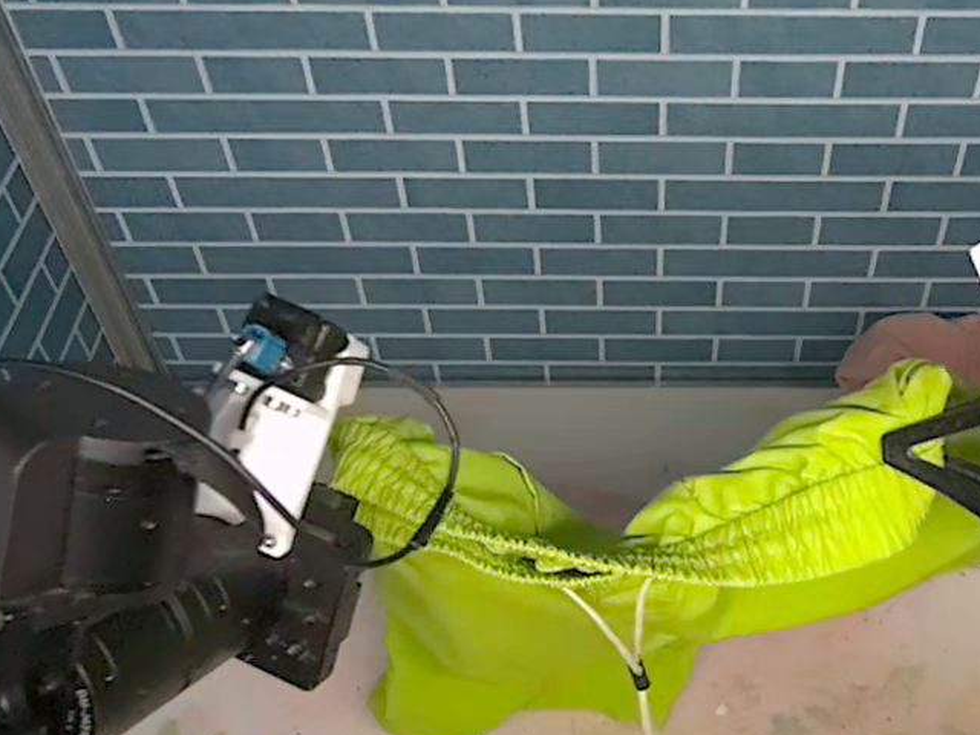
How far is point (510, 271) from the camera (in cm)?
116.8
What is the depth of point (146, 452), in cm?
32.8
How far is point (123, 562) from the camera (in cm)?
34.1
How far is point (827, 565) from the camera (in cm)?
55.8
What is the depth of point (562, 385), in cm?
130.3
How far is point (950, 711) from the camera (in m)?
0.998
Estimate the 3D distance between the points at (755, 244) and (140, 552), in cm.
86.7
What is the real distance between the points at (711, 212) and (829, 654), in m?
0.446
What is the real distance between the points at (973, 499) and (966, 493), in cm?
0.4
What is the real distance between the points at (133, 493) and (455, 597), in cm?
36.2
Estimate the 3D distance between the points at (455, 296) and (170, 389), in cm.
85.0
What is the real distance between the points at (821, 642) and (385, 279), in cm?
57.9
